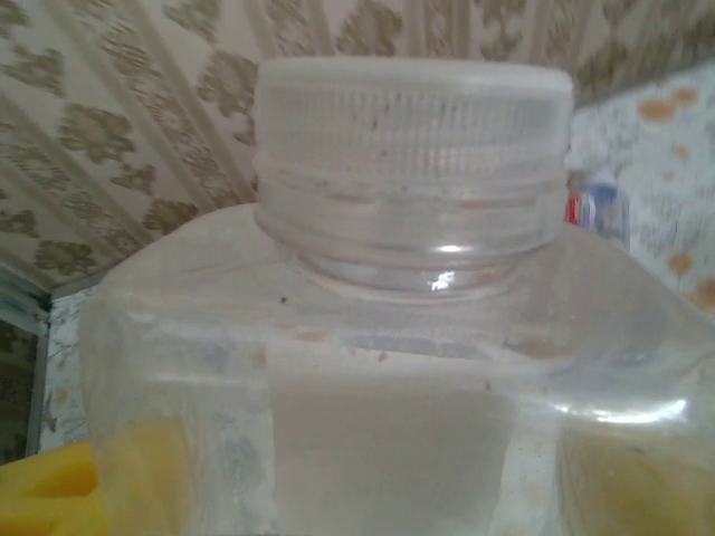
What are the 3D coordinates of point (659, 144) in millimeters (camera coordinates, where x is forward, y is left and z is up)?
(487, -338, 140)

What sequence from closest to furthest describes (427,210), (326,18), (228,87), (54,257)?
1. (427,210)
2. (326,18)
3. (228,87)
4. (54,257)

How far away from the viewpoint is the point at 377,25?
41.3 centimetres

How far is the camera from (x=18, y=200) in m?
0.45

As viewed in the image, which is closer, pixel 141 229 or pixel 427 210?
pixel 427 210

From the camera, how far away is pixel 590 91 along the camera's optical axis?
22.04 inches

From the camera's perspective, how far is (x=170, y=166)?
1.558 feet

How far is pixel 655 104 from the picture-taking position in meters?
0.52

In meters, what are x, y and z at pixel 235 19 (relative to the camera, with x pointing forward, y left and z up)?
(0.373, 0.109, 0.216)

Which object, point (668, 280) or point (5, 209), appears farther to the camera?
point (5, 209)

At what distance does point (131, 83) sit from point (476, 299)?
381 millimetres

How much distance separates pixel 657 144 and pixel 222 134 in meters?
0.48

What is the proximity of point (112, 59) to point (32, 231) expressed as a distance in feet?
0.80

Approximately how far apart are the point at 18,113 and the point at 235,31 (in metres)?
0.21

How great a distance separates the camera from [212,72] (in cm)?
40.4

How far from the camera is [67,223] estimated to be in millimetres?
496

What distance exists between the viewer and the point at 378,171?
0.565 ft
